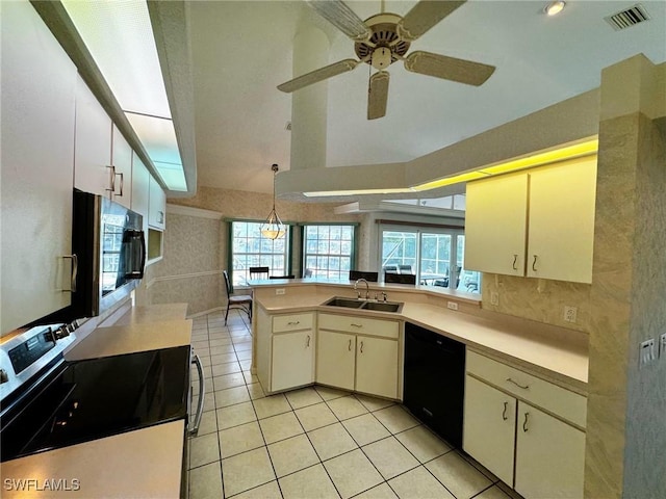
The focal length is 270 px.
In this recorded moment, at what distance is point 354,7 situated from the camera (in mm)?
1895

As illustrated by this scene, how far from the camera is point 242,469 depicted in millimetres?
1830

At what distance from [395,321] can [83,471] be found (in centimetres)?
221

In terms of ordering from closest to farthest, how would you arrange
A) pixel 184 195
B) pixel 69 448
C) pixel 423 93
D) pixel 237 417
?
pixel 69 448 < pixel 237 417 < pixel 423 93 < pixel 184 195

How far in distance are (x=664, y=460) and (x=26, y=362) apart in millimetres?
2959

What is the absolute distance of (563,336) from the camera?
191cm

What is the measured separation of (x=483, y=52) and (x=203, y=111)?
2.80m

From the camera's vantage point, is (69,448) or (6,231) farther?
(69,448)

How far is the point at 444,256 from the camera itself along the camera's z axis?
6.80 m

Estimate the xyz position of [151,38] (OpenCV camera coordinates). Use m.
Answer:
(-0.70, -0.81, 1.05)

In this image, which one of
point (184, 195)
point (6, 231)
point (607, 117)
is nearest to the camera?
point (6, 231)

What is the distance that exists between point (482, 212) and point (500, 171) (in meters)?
0.35

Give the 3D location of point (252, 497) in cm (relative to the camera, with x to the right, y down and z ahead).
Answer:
(-48, 148, 163)

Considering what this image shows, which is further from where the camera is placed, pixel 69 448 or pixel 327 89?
pixel 327 89

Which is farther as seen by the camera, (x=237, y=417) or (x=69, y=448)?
(x=237, y=417)

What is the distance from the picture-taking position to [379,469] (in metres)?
1.86

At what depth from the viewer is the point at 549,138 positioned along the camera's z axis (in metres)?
1.40

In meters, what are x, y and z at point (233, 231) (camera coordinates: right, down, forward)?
(-2.25, -0.41, 6.18)

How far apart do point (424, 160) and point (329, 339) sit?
1896 millimetres

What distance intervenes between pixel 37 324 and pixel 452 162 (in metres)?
2.21

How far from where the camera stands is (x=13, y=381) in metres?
0.95

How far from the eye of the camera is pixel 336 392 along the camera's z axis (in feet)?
9.25

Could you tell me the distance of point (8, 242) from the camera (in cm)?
62
